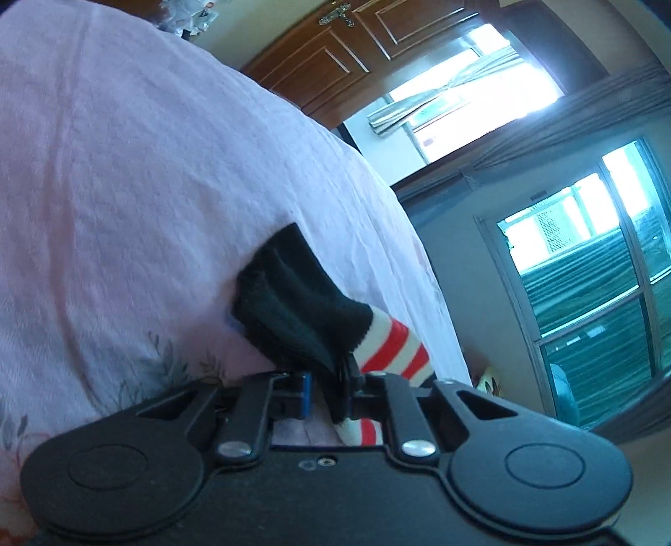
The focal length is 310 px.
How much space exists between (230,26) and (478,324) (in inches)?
83.46

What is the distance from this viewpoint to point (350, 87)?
1.73m

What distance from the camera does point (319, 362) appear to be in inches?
4.96

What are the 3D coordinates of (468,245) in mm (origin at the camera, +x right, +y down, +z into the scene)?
(811, -244, 1693)

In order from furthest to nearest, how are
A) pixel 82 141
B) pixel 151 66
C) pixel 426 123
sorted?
1. pixel 426 123
2. pixel 151 66
3. pixel 82 141

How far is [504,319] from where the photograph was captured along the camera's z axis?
5.393 ft

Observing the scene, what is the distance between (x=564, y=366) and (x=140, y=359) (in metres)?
2.55

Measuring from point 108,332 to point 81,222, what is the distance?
0.04 m

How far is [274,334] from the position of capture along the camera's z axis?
0.13 metres

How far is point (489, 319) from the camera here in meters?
1.68

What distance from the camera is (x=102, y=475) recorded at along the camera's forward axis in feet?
0.14

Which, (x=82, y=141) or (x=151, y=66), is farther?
(x=151, y=66)

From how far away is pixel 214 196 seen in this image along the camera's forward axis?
143 millimetres

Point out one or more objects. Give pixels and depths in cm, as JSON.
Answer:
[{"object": "pink bed sheet", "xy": [126, 168], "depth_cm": 10.5}]

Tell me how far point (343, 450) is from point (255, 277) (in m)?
0.09

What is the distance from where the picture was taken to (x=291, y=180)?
0.21 m

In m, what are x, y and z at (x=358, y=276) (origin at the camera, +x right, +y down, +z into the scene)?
(0.022, -0.007, 0.237)

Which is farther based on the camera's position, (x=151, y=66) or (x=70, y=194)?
(x=151, y=66)
